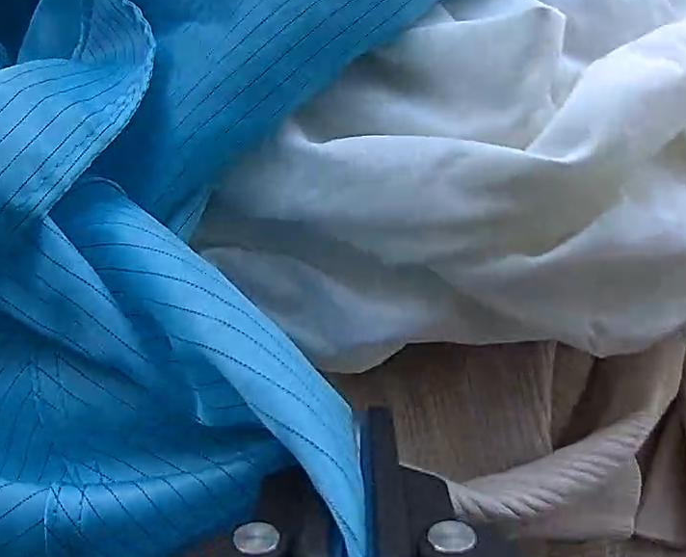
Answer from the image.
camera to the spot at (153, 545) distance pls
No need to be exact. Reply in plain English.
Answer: Close to 10 centimetres.
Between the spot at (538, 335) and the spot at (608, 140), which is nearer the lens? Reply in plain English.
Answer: The spot at (608, 140).
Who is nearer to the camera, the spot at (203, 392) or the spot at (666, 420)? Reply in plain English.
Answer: The spot at (203, 392).
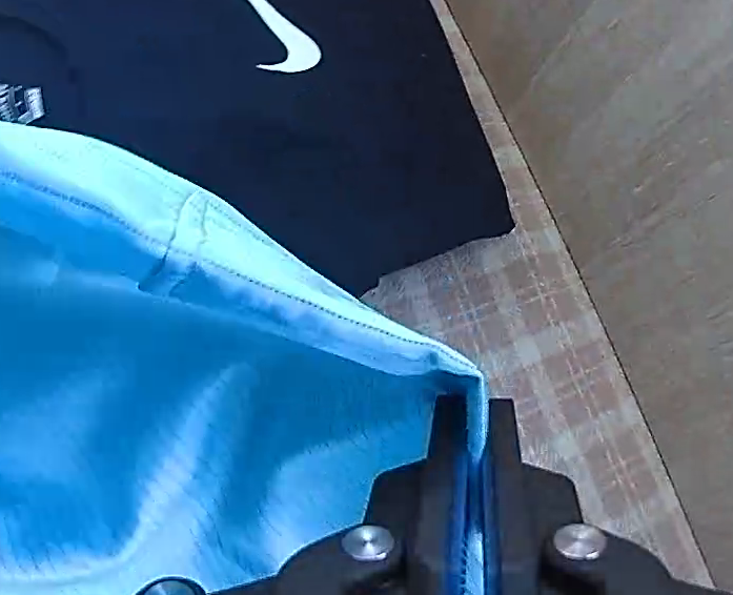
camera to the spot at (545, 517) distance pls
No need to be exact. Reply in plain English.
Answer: Close to 9 centimetres.
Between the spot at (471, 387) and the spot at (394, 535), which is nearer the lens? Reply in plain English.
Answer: The spot at (394, 535).
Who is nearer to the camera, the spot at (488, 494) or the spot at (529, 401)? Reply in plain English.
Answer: The spot at (488, 494).
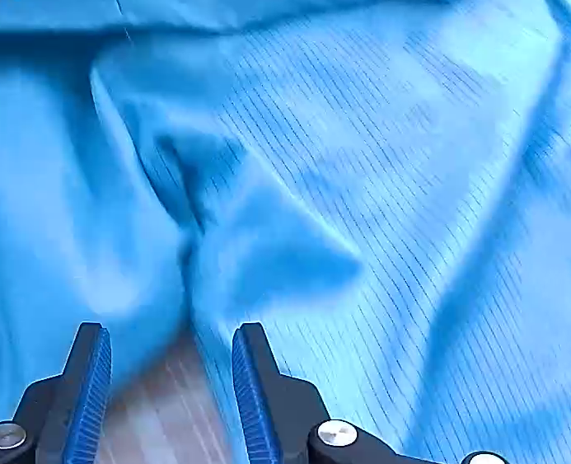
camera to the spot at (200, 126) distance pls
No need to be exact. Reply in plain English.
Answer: Close to 26 centimetres.
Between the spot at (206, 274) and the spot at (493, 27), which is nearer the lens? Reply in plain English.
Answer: The spot at (206, 274).
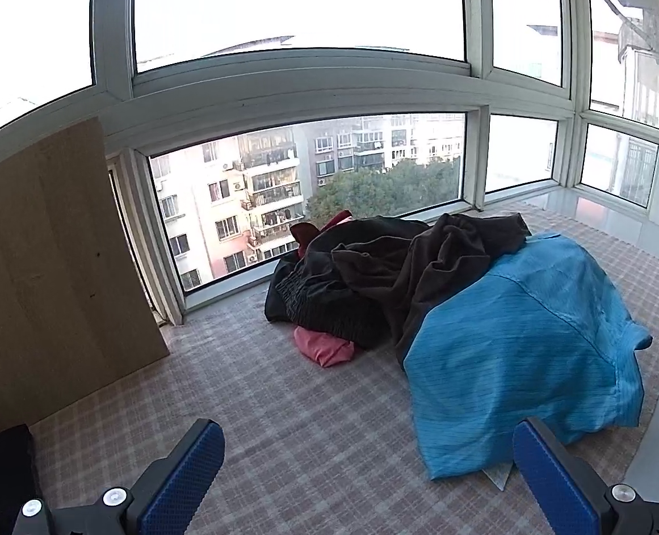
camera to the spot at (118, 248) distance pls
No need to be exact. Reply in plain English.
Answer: Close to 47 centimetres.
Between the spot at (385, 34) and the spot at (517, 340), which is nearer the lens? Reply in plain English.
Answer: The spot at (517, 340).
